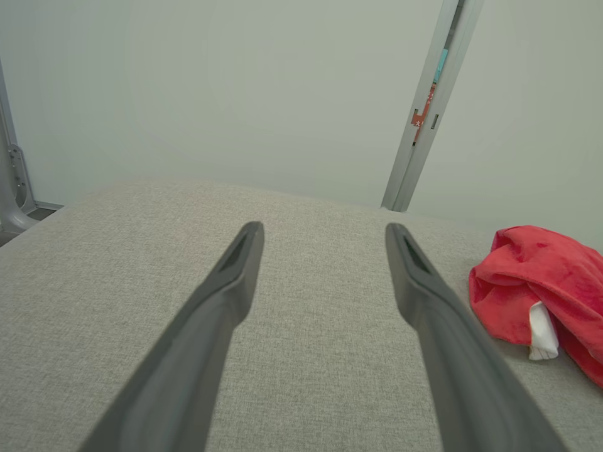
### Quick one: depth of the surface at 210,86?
69.2 cm or so.

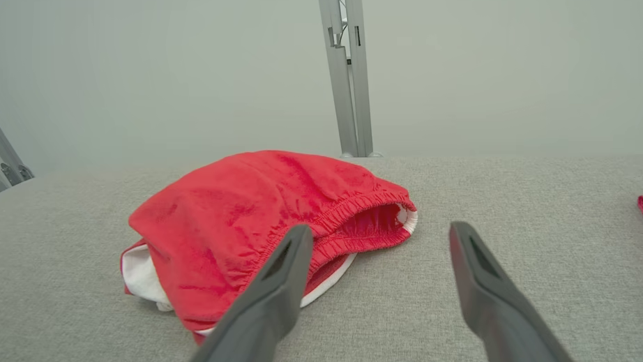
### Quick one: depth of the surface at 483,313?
7.6 cm or so.

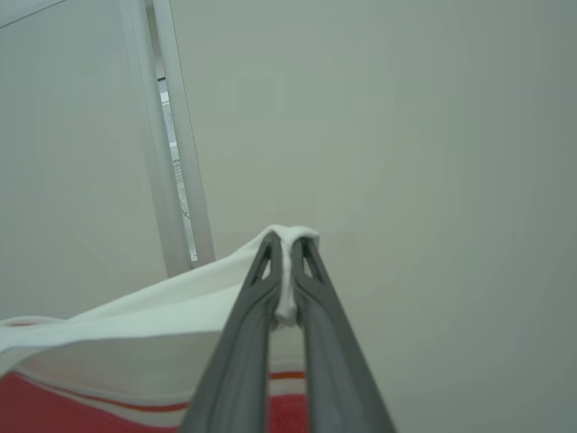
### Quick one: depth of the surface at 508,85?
44.5 cm or so.

